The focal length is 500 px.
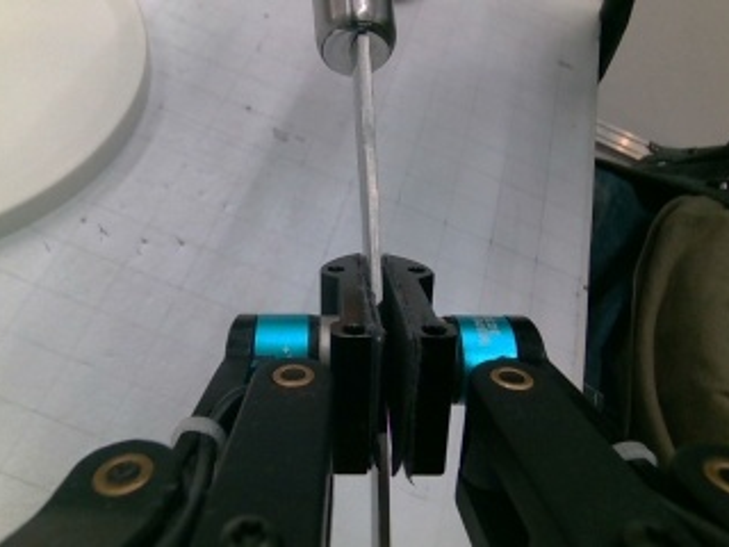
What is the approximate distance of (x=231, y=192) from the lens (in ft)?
0.693

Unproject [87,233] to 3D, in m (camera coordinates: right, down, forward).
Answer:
(-0.108, -0.016, 0.185)

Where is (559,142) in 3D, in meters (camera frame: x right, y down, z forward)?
(0.108, -0.073, 0.285)

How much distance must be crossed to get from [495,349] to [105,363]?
14.1cm

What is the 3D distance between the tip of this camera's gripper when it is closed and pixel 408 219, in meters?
0.124

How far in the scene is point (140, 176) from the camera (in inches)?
7.94

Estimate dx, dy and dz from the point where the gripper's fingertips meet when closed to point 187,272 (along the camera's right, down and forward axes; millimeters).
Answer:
(-70, -8, 76)

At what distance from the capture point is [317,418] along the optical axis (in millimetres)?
63

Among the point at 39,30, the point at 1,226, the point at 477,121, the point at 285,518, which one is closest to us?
the point at 285,518

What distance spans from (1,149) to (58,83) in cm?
4.0

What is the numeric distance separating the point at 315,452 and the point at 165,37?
0.247m

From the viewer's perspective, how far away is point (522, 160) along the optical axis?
10.67 inches

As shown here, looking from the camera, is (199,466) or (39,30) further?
(39,30)

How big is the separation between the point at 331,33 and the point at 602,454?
0.142m

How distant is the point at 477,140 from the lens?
268 mm

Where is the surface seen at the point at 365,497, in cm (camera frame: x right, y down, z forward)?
(0.0, 7.8, 17.3)

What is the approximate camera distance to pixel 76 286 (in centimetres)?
17.5

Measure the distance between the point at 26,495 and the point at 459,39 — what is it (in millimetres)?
308

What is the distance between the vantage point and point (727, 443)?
23.2 cm

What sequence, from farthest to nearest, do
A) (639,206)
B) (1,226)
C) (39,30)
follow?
1. (639,206)
2. (39,30)
3. (1,226)

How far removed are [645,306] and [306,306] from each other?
0.205m

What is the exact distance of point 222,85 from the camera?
236 millimetres

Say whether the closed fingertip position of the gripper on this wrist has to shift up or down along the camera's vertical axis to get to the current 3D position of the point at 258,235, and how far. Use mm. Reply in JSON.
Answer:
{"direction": "up", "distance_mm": 23}

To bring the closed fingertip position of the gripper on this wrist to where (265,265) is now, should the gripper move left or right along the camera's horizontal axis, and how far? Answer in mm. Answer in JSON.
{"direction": "left", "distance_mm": 41}

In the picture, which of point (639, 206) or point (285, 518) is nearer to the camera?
point (285, 518)

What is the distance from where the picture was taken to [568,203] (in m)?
0.266

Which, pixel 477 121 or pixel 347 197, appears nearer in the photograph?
pixel 347 197
